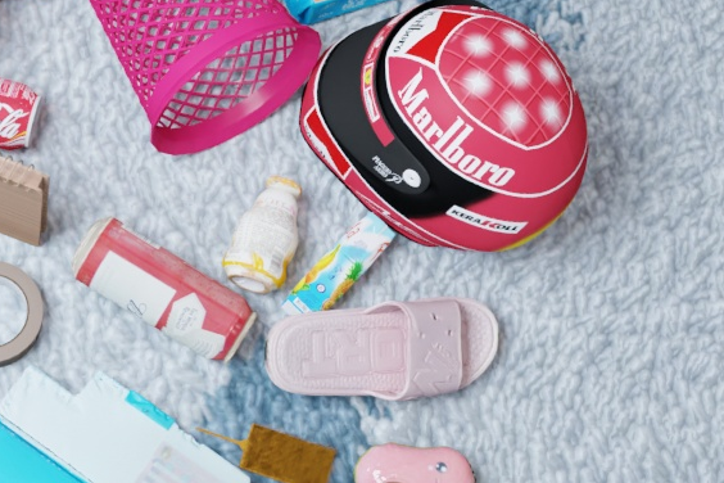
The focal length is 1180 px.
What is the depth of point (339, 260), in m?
1.113
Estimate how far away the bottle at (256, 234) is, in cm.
111.7
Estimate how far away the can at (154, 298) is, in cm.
107.8
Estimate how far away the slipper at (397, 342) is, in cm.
108.8
